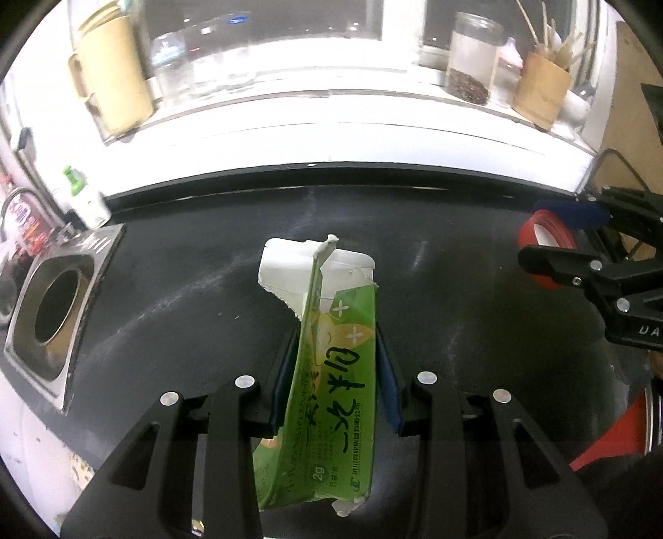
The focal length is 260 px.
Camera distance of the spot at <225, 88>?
about 314 mm
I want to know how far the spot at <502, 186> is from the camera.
about 414 mm
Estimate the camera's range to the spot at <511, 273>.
about 325 mm
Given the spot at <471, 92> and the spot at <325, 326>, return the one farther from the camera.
the spot at <471, 92>
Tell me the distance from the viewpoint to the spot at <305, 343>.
about 93 mm
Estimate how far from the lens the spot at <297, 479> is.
about 63 mm
